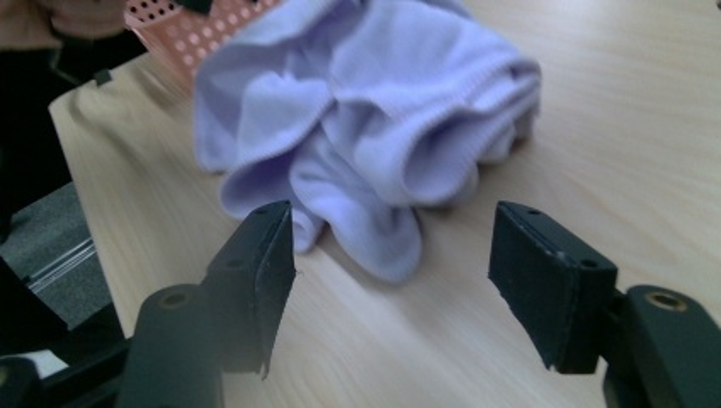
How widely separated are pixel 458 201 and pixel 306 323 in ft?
0.391

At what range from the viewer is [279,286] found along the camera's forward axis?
3.45 inches

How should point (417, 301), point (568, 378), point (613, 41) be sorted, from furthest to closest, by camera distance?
point (613, 41)
point (417, 301)
point (568, 378)

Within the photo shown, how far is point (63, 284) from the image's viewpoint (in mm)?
1169

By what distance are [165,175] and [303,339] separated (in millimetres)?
210

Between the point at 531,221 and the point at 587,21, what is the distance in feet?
1.147

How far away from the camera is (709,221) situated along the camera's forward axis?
0.193m

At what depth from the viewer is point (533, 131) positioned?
26.2 centimetres

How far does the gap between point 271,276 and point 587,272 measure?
0.205 feet

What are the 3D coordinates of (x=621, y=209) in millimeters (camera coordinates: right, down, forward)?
(149, 4, 209)

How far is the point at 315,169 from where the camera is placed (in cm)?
23.7

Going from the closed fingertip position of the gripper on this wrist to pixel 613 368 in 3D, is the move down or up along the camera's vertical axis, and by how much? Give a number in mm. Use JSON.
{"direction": "down", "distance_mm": 24}

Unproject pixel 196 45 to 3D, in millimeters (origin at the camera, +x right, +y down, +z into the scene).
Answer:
(-164, -159, 368)

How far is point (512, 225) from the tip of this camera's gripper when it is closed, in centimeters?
3.6

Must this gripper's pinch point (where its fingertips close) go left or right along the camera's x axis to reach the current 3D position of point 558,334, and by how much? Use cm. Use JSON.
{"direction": "right", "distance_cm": 3.1}

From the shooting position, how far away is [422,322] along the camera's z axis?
19.3cm

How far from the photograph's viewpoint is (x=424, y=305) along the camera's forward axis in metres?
0.198

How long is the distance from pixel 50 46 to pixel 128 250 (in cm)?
15.9

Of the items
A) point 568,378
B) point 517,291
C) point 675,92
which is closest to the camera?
point 517,291

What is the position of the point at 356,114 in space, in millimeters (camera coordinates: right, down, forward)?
(-2, -51, 212)

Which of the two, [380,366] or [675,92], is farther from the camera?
[675,92]

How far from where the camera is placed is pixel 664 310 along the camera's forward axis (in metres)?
0.061

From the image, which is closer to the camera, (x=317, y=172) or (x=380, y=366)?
(x=380, y=366)

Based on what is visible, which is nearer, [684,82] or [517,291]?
[517,291]

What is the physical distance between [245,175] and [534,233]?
0.200 m

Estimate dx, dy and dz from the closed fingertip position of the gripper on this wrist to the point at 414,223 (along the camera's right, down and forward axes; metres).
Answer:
(0.024, 0.006, 0.113)

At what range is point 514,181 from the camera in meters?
0.238
